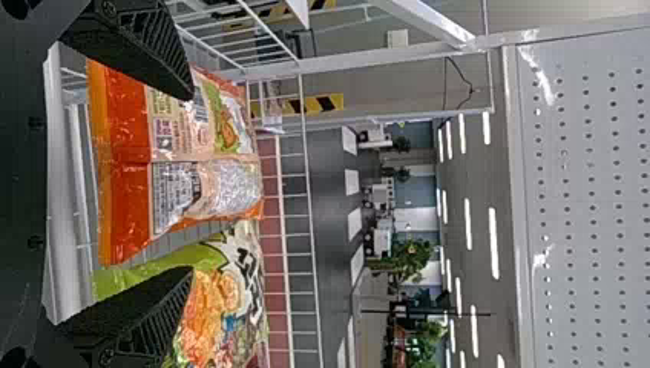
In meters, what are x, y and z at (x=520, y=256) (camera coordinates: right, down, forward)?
(0.225, 0.086, 0.380)

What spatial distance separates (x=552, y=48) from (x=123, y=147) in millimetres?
438

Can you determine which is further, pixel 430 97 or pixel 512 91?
pixel 430 97

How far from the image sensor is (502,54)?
38.3 cm

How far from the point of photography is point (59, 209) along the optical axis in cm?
21.0

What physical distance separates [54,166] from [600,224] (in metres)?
0.505

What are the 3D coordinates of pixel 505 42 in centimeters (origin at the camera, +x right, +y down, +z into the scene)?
(20.7, -16.2, 37.8)

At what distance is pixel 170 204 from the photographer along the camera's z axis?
0.799 ft

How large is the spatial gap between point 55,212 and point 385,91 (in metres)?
1.992

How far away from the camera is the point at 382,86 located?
2.037 metres

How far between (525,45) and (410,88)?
5.590 feet

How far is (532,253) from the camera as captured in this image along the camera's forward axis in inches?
14.91

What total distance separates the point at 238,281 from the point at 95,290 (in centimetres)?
13.8

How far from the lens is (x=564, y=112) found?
1.207 feet

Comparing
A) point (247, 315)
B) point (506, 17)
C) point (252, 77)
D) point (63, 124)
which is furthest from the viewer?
point (506, 17)

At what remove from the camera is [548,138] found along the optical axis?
0.372 m

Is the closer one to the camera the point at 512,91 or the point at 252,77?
the point at 512,91

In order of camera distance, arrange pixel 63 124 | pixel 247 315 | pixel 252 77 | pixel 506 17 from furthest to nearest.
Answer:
pixel 506 17 → pixel 252 77 → pixel 247 315 → pixel 63 124

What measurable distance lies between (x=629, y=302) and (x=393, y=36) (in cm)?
191.0

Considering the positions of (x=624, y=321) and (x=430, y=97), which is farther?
(x=430, y=97)

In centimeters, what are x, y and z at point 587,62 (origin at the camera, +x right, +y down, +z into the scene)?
(29.0, -13.3, 36.2)

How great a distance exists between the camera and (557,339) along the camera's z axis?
374 mm

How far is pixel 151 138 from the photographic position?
0.236m
